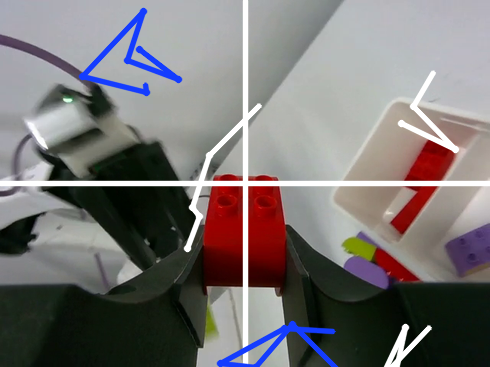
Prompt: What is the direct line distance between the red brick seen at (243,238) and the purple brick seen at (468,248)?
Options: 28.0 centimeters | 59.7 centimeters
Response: 28.0 centimeters

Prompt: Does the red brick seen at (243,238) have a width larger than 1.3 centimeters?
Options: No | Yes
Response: Yes

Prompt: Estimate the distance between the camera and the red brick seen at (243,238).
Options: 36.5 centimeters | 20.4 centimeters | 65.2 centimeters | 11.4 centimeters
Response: 11.4 centimeters

